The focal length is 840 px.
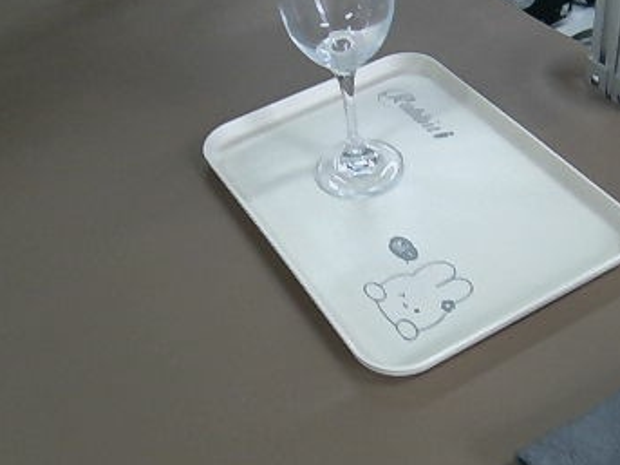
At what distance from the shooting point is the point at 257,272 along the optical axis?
59.6 cm

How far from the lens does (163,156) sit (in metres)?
0.71

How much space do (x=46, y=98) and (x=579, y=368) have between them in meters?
0.55

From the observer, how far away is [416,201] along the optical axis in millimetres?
626

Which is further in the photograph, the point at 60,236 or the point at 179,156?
the point at 179,156

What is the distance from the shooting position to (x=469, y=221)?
1.971ft

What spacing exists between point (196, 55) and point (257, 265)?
0.989 ft

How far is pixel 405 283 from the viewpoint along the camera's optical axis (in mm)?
566

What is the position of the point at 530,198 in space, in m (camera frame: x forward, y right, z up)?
(0.610, 0.162, 0.025)

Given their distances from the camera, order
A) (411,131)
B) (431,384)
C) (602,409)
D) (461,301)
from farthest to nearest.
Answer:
1. (411,131)
2. (461,301)
3. (431,384)
4. (602,409)

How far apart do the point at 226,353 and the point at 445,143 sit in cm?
25.5

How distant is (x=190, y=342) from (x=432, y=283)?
167mm

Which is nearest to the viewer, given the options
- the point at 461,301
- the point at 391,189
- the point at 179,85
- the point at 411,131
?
the point at 461,301

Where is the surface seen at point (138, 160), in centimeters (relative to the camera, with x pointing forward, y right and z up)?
(71.5, -14.2, 5.9)

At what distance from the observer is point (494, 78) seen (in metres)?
0.73

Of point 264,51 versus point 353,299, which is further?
point 264,51

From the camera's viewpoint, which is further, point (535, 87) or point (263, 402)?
point (535, 87)

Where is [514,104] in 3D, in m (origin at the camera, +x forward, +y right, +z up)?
(0.696, 0.170, 0.107)

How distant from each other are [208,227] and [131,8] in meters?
0.37

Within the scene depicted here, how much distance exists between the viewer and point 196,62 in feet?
2.68

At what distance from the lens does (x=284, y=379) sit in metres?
0.52

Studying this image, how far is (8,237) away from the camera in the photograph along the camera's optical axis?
0.67 meters

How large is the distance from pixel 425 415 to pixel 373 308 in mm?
94
